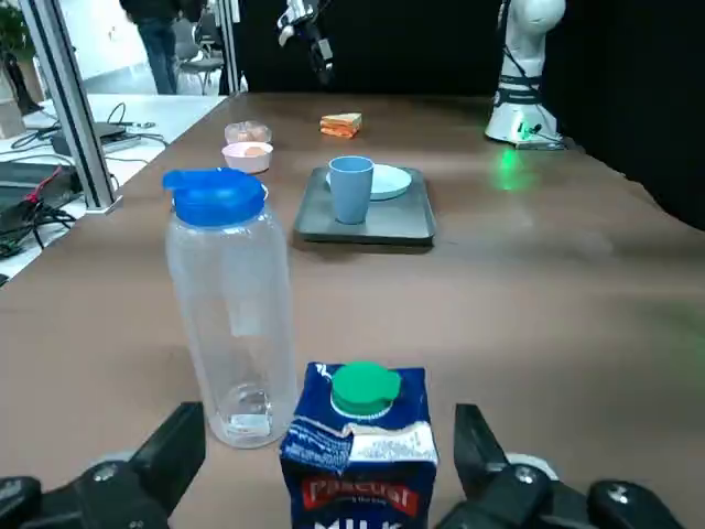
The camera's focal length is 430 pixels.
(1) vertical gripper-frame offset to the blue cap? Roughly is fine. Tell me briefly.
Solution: Target offset 0.08 metres up.
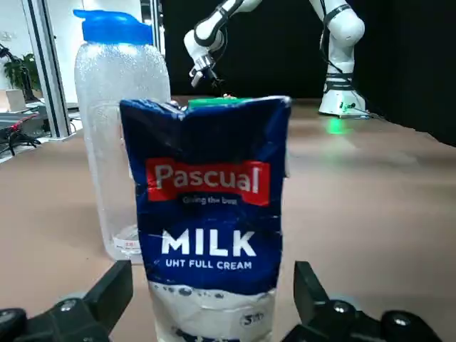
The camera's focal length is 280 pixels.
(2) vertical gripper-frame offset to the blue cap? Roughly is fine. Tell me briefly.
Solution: Target offset 0.17 metres up.
